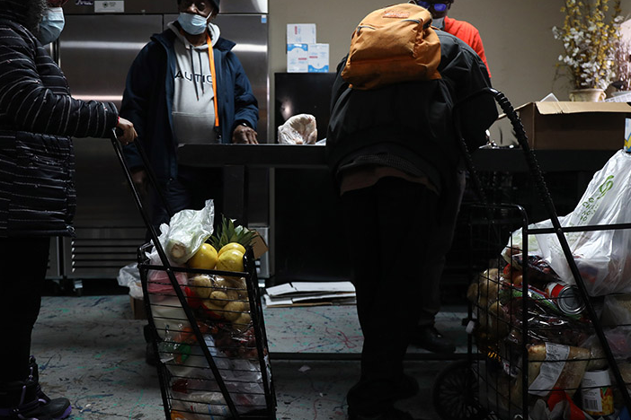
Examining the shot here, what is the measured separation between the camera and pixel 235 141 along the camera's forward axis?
8.37 ft

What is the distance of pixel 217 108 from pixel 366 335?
57.0 inches

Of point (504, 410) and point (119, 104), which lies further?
point (119, 104)

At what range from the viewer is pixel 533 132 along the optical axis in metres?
1.95

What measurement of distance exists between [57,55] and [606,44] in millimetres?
3327

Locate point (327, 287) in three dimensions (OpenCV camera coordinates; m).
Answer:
(0.07, 0.47, 3.44)

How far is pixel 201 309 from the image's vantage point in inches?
54.6

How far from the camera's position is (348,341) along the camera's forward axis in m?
2.55

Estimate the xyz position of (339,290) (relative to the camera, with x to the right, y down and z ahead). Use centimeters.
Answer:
(14, 48, 339)

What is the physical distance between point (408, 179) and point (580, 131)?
86 centimetres

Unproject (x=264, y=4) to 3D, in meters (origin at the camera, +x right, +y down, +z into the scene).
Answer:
(-0.33, -1.33, 3.66)

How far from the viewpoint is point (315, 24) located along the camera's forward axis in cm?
407

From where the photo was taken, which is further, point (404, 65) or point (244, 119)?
point (244, 119)

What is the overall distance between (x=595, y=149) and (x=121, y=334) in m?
2.12

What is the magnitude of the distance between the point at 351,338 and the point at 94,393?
3.74 feet

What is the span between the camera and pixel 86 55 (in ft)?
11.7

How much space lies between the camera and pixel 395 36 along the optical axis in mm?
1374

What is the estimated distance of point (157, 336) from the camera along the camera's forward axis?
137 cm

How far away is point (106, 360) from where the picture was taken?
7.41 feet

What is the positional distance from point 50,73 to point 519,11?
3588 millimetres

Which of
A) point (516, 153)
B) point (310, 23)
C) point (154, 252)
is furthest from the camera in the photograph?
point (310, 23)

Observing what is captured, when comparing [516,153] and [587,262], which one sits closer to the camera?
[587,262]

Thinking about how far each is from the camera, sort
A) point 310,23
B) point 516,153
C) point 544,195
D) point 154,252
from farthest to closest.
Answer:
point 310,23 → point 516,153 → point 154,252 → point 544,195
